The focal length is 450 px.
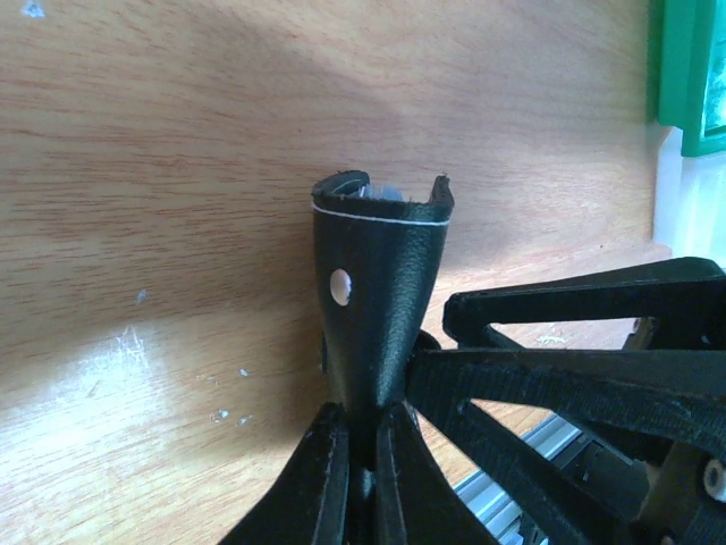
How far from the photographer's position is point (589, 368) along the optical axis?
0.092 meters

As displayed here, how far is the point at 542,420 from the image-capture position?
32.9 cm

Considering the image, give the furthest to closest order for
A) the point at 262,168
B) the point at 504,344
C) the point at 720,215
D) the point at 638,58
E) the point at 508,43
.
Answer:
1. the point at 720,215
2. the point at 638,58
3. the point at 508,43
4. the point at 504,344
5. the point at 262,168

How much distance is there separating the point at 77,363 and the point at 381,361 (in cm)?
7.2

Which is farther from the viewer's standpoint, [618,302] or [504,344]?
[504,344]

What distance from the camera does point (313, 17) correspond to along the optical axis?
0.121 meters

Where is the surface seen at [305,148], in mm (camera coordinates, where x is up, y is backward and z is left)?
(35, -129, 16)

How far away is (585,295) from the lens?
0.134 meters

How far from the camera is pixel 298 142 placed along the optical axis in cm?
12.7

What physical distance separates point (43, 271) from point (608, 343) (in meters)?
0.425

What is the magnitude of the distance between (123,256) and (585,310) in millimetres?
130

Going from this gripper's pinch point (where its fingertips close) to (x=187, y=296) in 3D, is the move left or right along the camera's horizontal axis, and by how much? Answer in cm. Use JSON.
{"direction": "left", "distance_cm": 4.6}

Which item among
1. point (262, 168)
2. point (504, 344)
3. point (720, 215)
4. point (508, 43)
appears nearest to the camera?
point (262, 168)

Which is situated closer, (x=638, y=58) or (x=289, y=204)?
(x=289, y=204)

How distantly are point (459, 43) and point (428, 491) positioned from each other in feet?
0.509

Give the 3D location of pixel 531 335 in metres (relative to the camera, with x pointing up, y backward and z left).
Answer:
(-0.041, -0.273, -0.106)

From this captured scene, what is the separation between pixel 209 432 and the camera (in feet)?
0.432

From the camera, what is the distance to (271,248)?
0.427ft

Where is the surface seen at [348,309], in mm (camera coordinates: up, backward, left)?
(-8, -86, 2)

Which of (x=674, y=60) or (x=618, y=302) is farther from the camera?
(x=674, y=60)

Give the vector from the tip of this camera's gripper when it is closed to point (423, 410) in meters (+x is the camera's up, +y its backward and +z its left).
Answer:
(-0.001, -0.015, -0.015)

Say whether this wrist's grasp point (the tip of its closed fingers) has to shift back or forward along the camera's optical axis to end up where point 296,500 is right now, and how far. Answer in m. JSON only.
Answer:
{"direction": "back", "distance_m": 0.037}

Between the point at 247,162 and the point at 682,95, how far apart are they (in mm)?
314

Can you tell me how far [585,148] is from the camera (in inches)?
10.16

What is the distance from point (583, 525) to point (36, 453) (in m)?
0.127

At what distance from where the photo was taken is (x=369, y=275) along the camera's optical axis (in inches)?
3.26

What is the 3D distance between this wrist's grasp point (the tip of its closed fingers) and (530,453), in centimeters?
4.6
